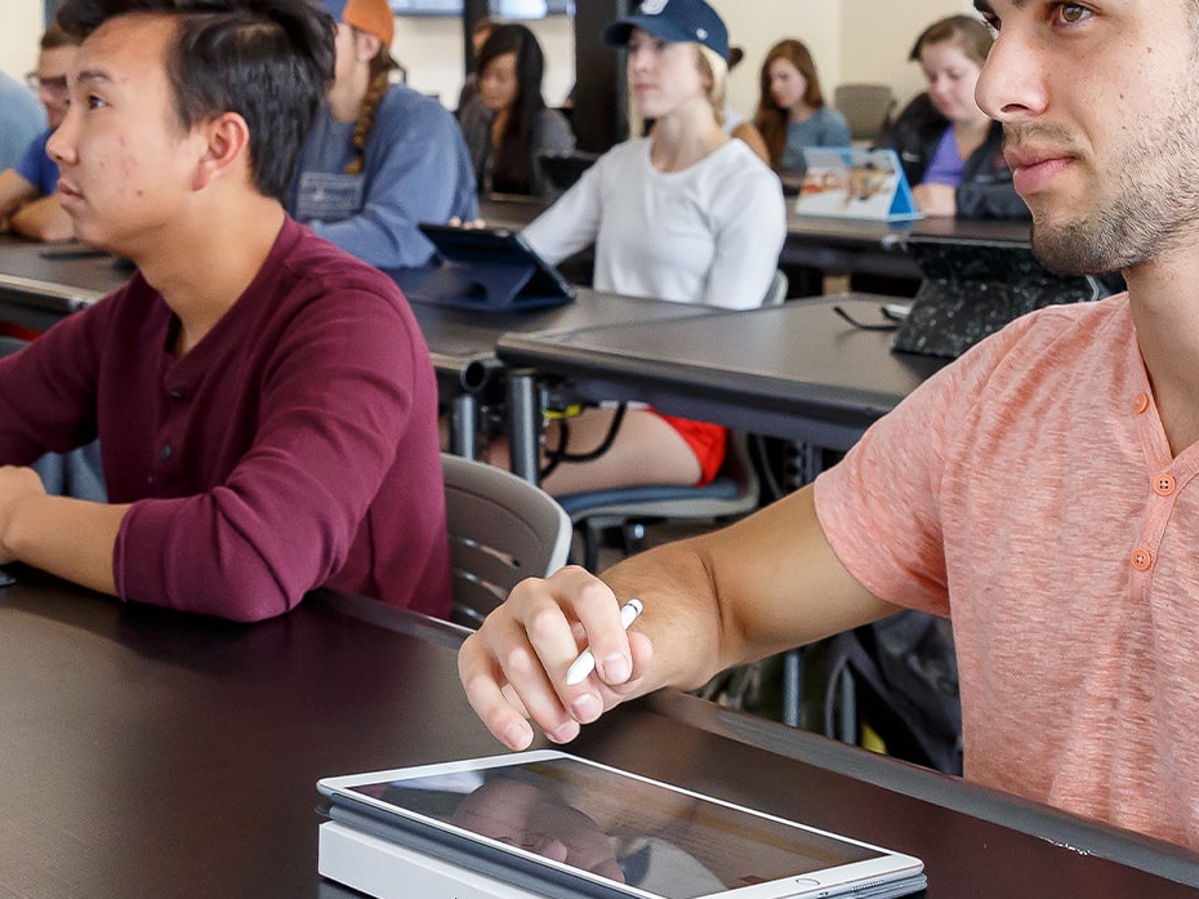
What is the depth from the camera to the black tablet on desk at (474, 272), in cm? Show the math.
Edges: (396, 275), (573, 295)
Physical size across the line of sight ≈ 32.6 cm
Apparent size = √((573 - 396)² + (295 - 275)²) = 178 px
Focal length ≈ 2030 px
Depth = focal length · physical size / apparent size = 2030 · 32.6 / 178 = 371.8 cm
